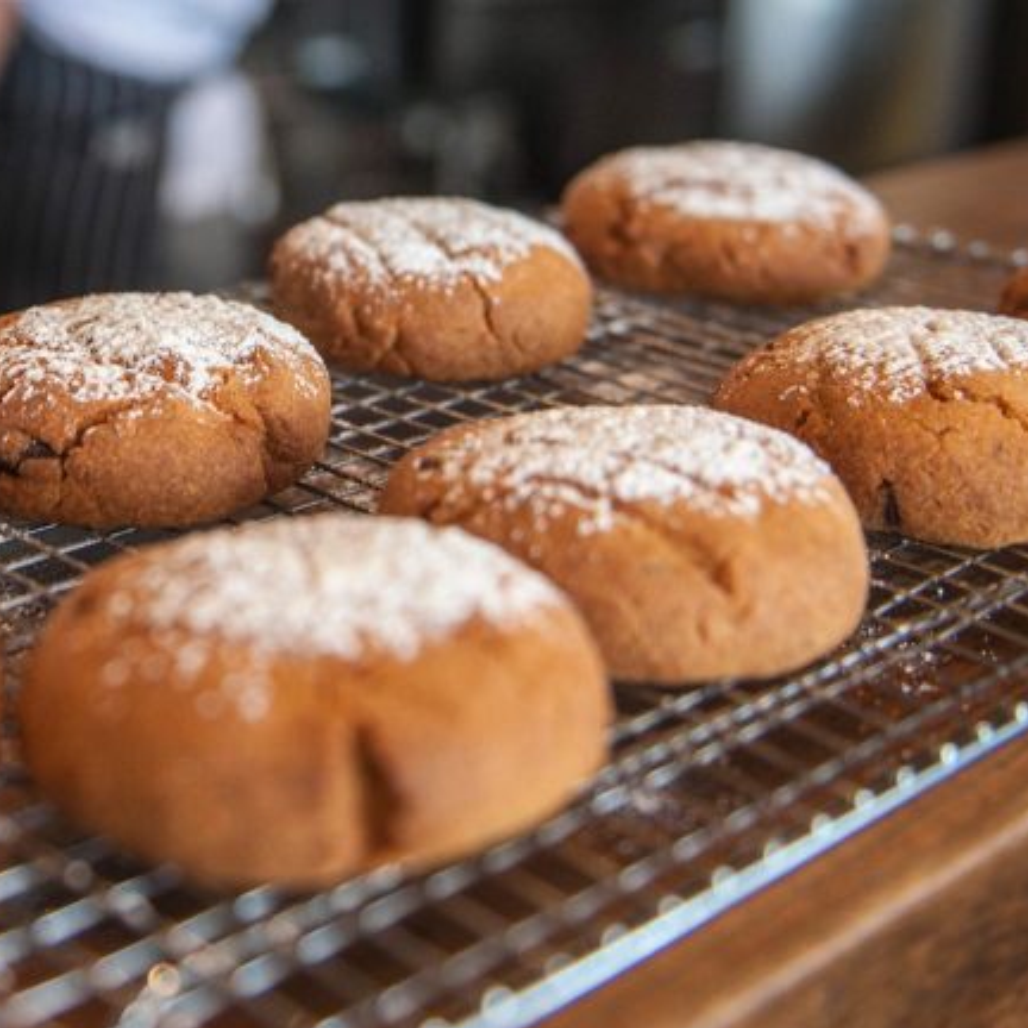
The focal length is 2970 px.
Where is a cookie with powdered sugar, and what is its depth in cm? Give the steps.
Pixel: (312, 698)
Endpoints: (15, 707), (605, 688)
Span in the image = √((605 - 15)² + (707 - 688)²) = 590 px
Real span ≈ 9.0 cm
Distance = focal length × real span / span in the image = 2970 × 9.0 / 590 = 45.3 cm
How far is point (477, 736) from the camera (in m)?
0.45
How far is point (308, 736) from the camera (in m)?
0.44
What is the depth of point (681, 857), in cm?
46.0
